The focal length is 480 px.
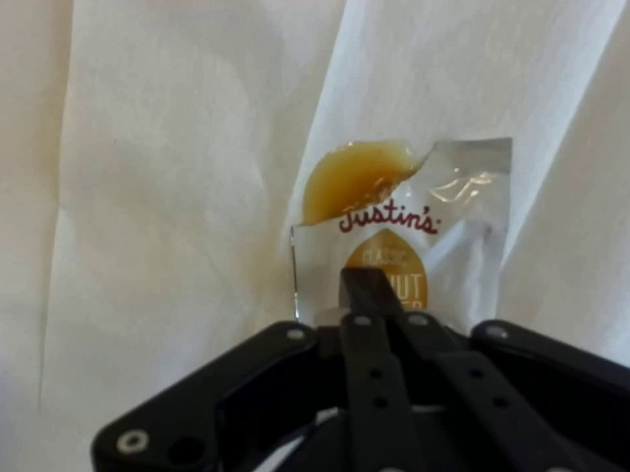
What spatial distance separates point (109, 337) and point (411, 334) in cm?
12.3

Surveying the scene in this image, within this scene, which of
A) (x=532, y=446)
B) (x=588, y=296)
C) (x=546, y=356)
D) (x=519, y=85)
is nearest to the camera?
(x=532, y=446)

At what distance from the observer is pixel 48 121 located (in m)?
0.154

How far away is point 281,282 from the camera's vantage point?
17.7cm

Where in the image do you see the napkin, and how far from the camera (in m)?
(165, 196), 0.164 m

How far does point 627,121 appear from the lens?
158 millimetres

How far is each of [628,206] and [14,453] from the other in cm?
26.6

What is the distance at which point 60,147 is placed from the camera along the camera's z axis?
0.517 feet

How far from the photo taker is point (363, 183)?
15.9cm

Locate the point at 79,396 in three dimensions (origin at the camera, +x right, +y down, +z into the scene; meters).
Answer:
(-0.100, 0.068, 0.196)

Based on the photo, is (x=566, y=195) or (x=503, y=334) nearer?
(x=503, y=334)

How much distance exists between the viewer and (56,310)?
18.1 centimetres

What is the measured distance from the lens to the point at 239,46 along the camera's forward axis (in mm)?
147

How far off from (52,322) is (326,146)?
0.127 meters

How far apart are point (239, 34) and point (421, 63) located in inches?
2.22

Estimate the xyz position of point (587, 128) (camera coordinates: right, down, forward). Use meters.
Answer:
(0.085, -0.034, 0.159)

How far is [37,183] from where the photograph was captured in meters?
0.162

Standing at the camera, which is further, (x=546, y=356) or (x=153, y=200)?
(x=153, y=200)
